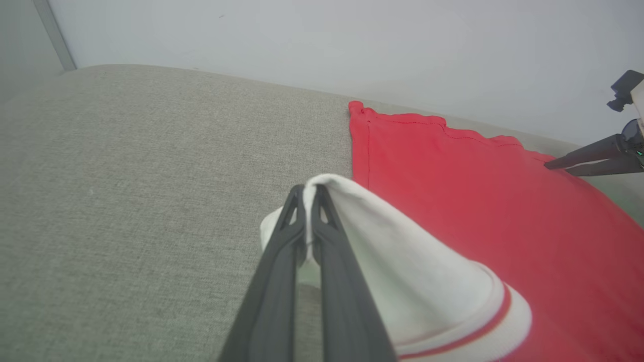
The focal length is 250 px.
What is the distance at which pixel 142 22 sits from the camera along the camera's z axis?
46.7cm

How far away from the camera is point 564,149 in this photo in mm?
385

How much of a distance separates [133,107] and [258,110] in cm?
13.2

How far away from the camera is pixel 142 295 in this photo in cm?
13.5

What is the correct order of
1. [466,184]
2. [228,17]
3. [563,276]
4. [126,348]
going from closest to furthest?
1. [126,348]
2. [563,276]
3. [466,184]
4. [228,17]

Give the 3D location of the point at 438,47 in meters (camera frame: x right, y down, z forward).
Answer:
(0.233, -0.249, 0.481)

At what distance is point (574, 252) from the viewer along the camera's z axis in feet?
0.69

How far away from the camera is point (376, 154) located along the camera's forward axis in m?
0.26

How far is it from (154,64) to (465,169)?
61.6cm

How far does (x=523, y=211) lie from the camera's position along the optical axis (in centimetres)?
23.8

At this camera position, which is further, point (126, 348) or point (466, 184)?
point (466, 184)

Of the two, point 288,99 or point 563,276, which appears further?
point 288,99

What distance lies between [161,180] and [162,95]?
0.15 m

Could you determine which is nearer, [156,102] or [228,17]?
[156,102]

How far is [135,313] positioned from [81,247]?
0.195 feet

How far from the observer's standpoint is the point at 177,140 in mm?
229

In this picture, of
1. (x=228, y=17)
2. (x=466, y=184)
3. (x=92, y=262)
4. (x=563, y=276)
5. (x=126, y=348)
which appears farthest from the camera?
(x=228, y=17)

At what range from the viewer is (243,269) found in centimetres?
15.4

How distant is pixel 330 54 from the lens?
49.6 centimetres

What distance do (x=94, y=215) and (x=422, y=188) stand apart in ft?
0.86

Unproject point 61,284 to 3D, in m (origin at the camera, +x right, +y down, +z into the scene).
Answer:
(-0.146, 0.063, 0.131)

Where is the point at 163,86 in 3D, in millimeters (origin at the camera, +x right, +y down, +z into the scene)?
(-198, -110, 308)

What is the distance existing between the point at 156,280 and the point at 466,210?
0.25m
